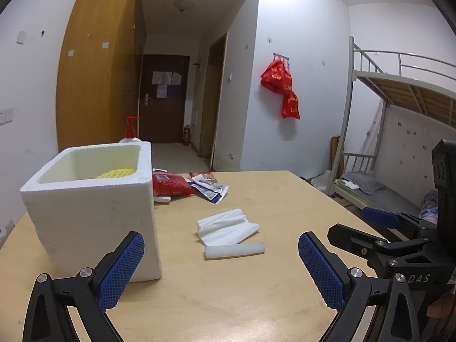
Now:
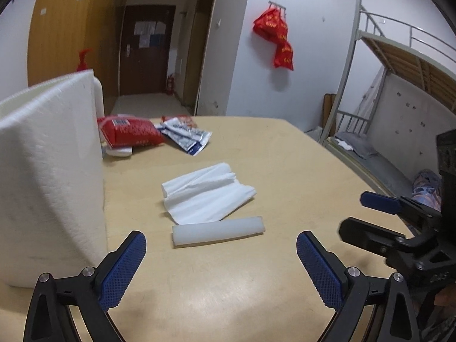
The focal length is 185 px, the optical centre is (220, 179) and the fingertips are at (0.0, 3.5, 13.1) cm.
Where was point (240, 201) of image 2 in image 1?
[248, 233]
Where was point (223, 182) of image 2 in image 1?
[238, 221]
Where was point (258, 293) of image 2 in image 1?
[266, 295]
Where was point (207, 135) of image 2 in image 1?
[225, 188]
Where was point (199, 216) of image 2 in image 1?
[221, 242]
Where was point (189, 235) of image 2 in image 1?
[216, 252]
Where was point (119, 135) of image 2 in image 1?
[162, 187]
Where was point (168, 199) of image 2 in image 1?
[201, 230]
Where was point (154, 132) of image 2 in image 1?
[186, 186]
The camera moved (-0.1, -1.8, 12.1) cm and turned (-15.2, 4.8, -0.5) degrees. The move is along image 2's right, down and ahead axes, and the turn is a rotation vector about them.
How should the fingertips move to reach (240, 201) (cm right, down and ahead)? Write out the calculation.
Match in image 1: (248, 233)
Lens distortion: too large to triangulate
Estimated depth ≈ 24.4 cm
Right of the camera = (x - centre x) * depth / focal length = (240 - 220) * 24.4 / 185 = 2.6 cm
Down from the camera = (y - centre y) * depth / focal length = (201 - 179) * 24.4 / 185 = 2.9 cm
Offset = (right, down, depth) - fingertips = (2.6, 2.9, 24.4) - (0.0, 3.5, 13.1) = (2.6, -0.6, 11.3) cm
Would the fingertips close on that exact spot? no
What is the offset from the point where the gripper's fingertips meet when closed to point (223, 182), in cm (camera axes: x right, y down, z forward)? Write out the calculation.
Match in image 1: (238, 221)
Lens distortion: too large to triangulate
Estimated depth ≈ 26.2 cm
Right of the camera = (x - centre x) * depth / focal length = (223 - 220) * 26.2 / 185 = 0.4 cm
Down from the camera = (y - centre y) * depth / focal length = (182 - 179) * 26.2 / 185 = 0.4 cm
Offset = (right, down, depth) - fingertips = (0.4, 0.4, 26.2) - (0.0, 3.5, 13.1) = (0.4, -3.1, 13.1) cm
Would the fingertips close on that exact spot? no
